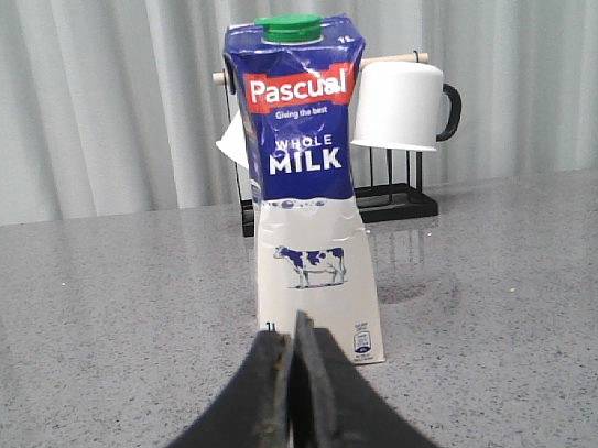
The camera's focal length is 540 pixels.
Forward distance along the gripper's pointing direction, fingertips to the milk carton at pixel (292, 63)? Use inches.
7.3 in
